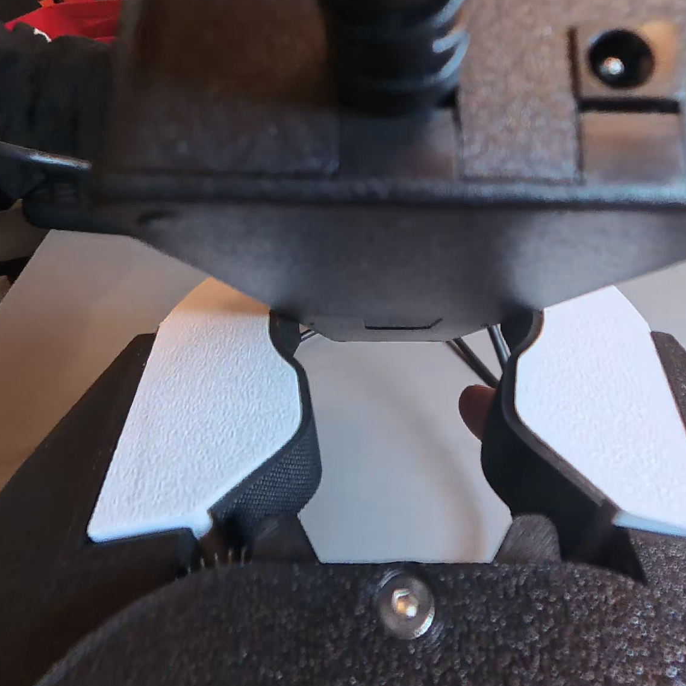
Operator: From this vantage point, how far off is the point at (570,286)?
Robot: 6.6 centimeters
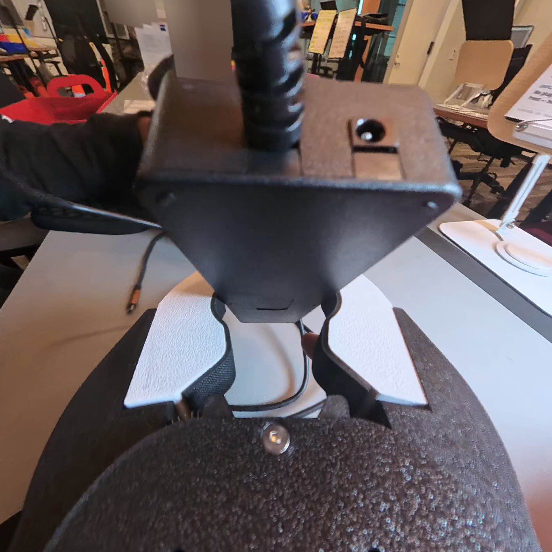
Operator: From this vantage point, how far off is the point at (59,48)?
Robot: 322.2 centimeters
